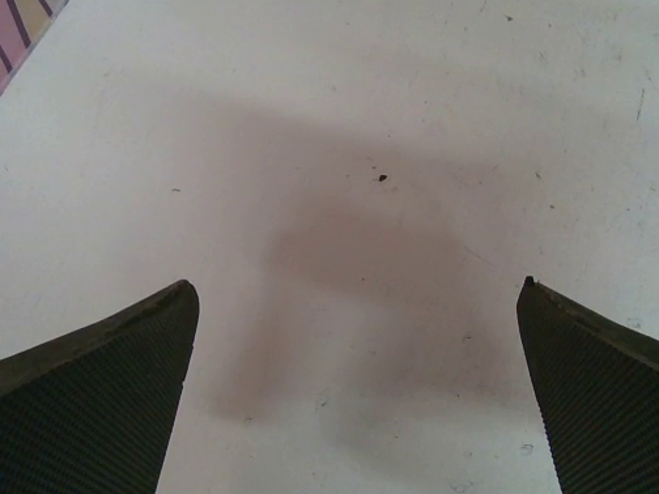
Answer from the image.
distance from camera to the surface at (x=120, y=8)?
Looks like 255 millimeters.
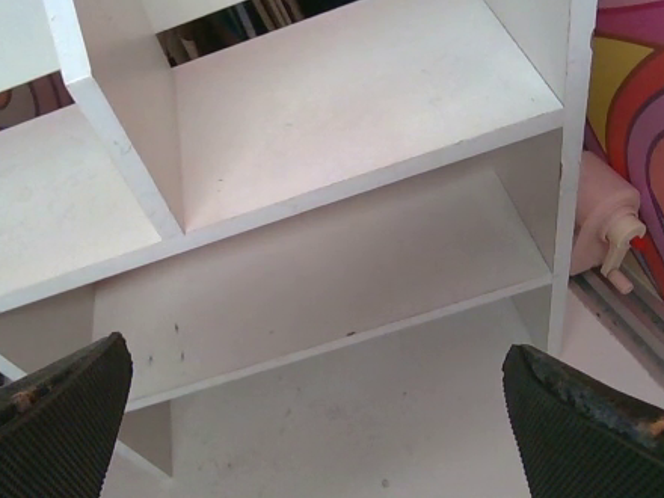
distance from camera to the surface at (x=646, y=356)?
Looks like 452 millimeters.
